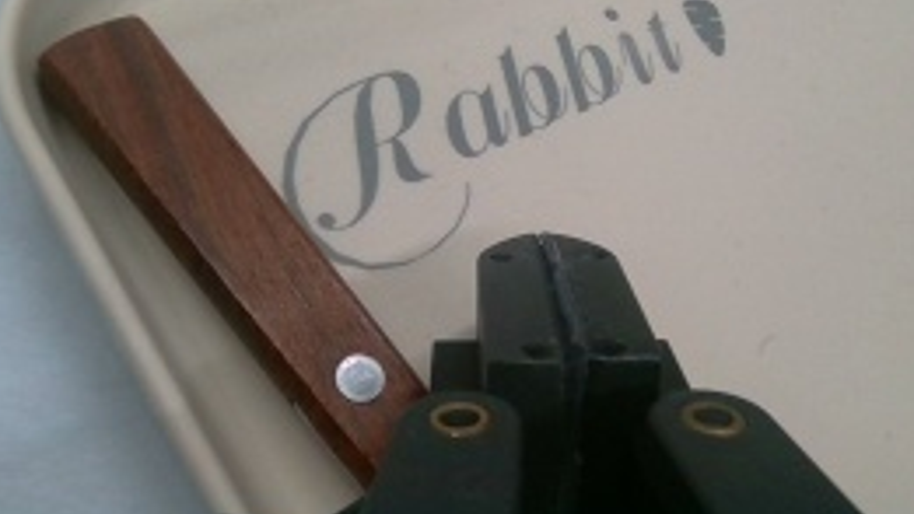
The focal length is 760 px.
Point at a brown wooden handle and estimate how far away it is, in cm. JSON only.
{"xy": [229, 239], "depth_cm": 9.8}
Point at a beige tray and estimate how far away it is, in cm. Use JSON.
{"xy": [912, 222], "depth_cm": 14.8}
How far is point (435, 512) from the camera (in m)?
0.061
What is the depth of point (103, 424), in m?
0.097
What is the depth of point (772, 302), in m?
0.130
